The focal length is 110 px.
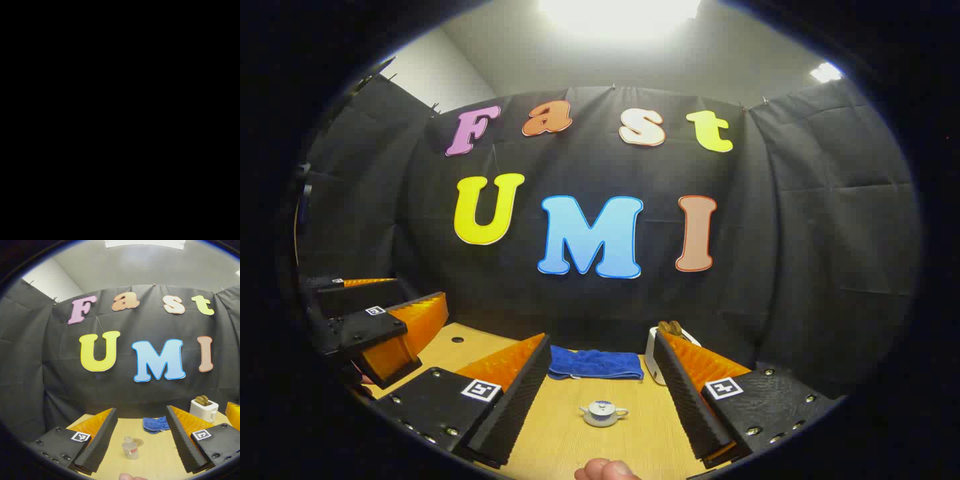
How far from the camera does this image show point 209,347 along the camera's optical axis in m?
0.613

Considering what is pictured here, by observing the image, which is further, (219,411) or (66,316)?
(66,316)

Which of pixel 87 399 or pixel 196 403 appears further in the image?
pixel 87 399

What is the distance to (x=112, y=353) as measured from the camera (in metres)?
0.790

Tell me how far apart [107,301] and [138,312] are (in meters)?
0.359

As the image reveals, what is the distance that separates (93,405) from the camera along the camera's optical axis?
784 mm

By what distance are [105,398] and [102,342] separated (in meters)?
0.489

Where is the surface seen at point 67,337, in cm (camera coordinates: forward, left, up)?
(90.2, 50.2, 23.7)

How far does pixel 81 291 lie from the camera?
5.519 ft

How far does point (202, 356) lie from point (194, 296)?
2.362 ft

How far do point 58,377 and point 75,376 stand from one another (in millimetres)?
199

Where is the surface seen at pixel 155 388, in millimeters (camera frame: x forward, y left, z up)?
(712, -251, -235)

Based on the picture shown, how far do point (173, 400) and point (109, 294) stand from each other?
128.3 cm

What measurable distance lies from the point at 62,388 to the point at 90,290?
2.045 m

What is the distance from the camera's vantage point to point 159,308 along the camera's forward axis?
77.1 centimetres

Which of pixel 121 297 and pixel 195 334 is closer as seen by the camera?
pixel 195 334

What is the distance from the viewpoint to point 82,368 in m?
0.819

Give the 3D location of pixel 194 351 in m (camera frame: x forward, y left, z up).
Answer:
(0.670, -0.569, 0.077)

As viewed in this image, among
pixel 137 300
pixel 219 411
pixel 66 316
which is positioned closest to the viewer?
pixel 219 411

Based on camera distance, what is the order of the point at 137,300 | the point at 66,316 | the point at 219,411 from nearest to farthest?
1. the point at 219,411
2. the point at 137,300
3. the point at 66,316

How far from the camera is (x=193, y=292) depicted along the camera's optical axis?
0.690m

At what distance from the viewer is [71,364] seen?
84.0cm

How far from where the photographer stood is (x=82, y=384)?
0.808m
